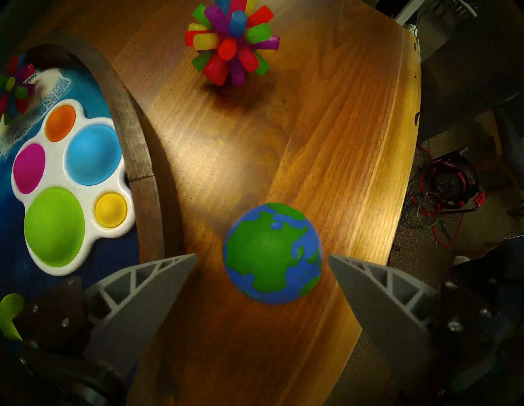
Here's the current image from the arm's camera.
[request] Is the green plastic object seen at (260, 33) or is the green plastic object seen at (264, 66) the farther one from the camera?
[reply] the green plastic object seen at (264, 66)
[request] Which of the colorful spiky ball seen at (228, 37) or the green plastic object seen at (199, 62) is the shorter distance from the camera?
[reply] the colorful spiky ball
